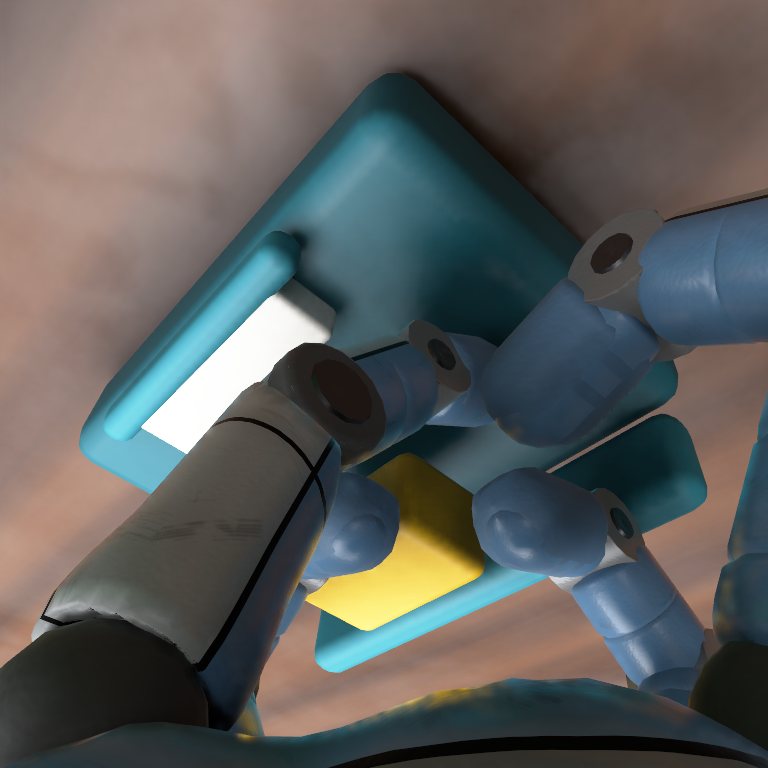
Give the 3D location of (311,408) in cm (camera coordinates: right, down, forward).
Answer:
(-0.8, 0.3, 7.5)

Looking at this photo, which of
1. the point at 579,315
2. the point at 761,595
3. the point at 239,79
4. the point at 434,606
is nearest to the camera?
the point at 761,595

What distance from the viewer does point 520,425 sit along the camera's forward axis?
0.280 feet

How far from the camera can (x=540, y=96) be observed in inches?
4.75

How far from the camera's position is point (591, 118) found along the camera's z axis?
0.402ft

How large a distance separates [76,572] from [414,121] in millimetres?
80

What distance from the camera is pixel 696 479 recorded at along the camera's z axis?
0.119 m

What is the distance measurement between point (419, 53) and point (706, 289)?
0.236 ft

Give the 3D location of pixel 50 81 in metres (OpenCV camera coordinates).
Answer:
(-0.061, -0.055, 0.127)

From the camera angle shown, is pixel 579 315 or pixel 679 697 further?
pixel 679 697

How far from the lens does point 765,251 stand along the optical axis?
6.4 centimetres

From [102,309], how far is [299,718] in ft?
0.730

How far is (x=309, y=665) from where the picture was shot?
0.893 ft

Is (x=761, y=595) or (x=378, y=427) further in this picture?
(x=378, y=427)

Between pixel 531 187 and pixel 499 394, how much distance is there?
2.44 inches

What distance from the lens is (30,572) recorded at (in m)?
0.244

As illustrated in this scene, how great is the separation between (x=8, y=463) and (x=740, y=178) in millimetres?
201

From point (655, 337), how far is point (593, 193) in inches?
2.34

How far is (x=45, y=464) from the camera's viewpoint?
0.202 m

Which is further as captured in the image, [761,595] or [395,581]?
[395,581]

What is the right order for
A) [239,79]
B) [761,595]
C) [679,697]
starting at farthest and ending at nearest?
[239,79], [679,697], [761,595]

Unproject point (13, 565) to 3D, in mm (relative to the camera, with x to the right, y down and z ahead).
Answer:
(-129, 63, 241)

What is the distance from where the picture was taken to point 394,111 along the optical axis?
4.07 inches
